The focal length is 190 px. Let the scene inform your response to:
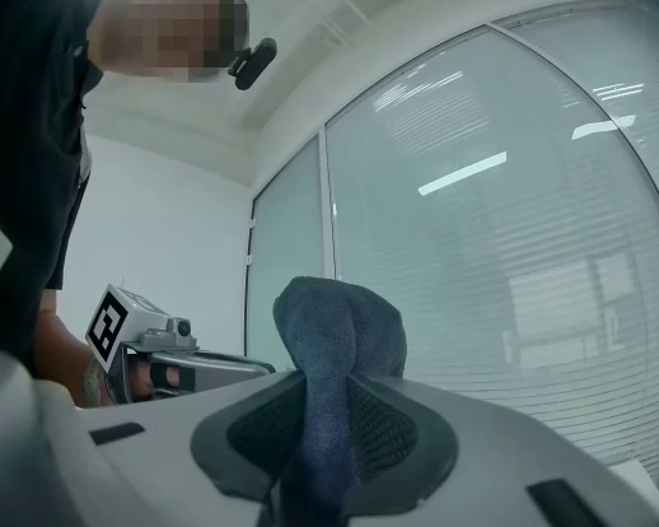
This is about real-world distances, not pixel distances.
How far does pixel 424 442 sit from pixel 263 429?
0.063m

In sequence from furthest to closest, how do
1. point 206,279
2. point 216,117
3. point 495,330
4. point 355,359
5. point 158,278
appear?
point 216,117 > point 206,279 > point 158,278 > point 495,330 > point 355,359

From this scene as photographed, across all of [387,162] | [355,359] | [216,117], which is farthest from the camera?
[216,117]

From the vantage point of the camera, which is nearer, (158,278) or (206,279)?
(158,278)

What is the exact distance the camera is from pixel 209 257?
1.275 m

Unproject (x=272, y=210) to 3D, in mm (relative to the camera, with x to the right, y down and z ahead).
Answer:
(-390, -369, 1283)

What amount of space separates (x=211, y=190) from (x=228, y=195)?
144 millimetres

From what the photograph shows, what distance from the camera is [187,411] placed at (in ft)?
0.149

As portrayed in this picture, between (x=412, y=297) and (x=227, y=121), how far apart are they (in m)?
2.405

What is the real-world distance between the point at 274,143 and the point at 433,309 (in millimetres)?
1779

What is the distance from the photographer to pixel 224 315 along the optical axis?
1.249 metres

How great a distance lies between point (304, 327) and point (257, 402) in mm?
48

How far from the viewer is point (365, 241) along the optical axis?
69.1 cm

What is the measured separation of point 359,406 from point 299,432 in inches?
1.69

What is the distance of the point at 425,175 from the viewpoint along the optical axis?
56.5 centimetres

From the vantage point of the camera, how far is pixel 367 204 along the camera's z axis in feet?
2.354

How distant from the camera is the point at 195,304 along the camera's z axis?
1132 mm

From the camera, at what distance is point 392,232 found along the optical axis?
62.0cm

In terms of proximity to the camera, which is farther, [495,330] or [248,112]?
[248,112]

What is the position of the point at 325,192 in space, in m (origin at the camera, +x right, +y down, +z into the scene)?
(-0.020, -0.334, 0.883)

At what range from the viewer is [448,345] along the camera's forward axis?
43.2cm

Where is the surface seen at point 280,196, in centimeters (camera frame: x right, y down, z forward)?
(-32.7, -45.2, 124.1)
